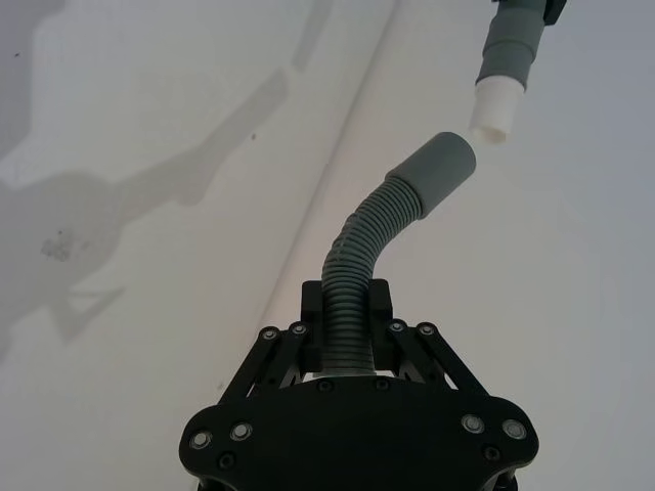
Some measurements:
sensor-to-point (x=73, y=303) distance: 21.5 cm
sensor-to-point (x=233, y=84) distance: 25.2 cm
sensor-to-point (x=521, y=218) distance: 44.5 cm
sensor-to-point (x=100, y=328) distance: 23.3 cm
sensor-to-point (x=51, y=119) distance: 17.8 cm
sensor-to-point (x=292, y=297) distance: 39.6 cm
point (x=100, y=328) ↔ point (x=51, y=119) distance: 11.9 cm
